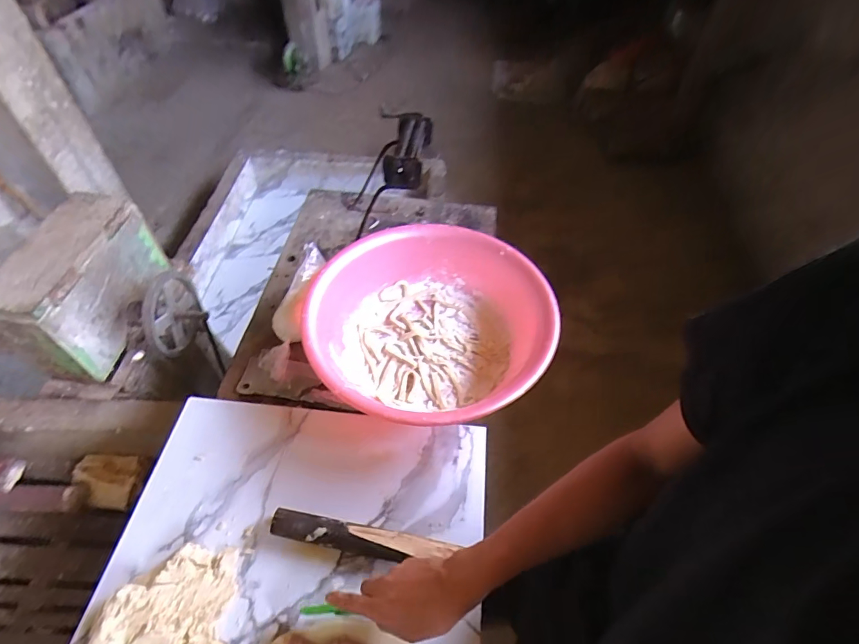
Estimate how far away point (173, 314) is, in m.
1.00
